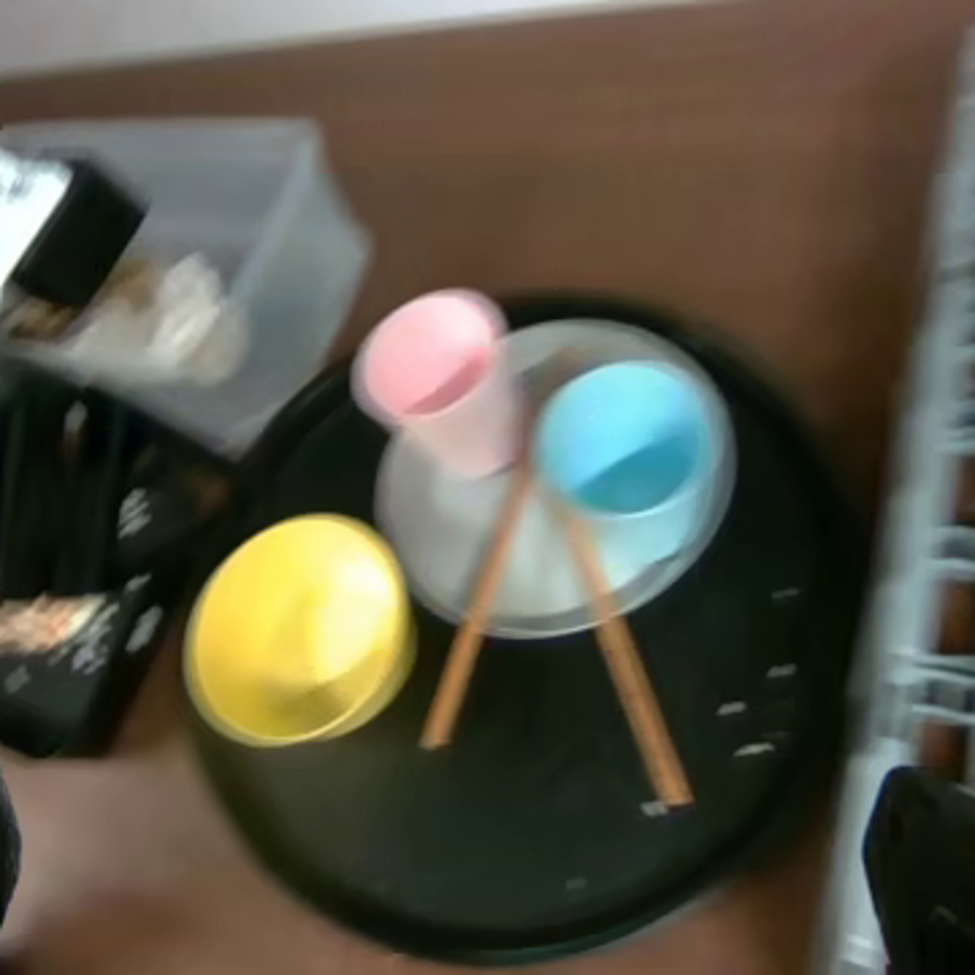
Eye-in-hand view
Query: distance from fingertips to the shallow black tray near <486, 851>?
[A] 76.0 cm
[B] 166.3 cm
[C] 34.8 cm
Result: C
Query: Distance of the pink cup near <431, 380> from the lens?
[A] 30.8 cm
[B] 48.5 cm
Result: B
Query: How far ahead, along the approach direction, is the small blue cup near <626, 448> from the gripper fingers?
[A] 32.8 cm
[B] 152.2 cm
[C] 70.7 cm
[D] 15.2 cm
Result: A
Query: How far to the left or right of where the gripper is pointing is the small blue cup near <626, 448>?
[A] right 9.5 cm
[B] left 9.5 cm
Result: A
Query: Check whether the end effector's approach axis comes within 4 cm of the pink cup near <431, 380>.
[A] Yes
[B] No
Result: B
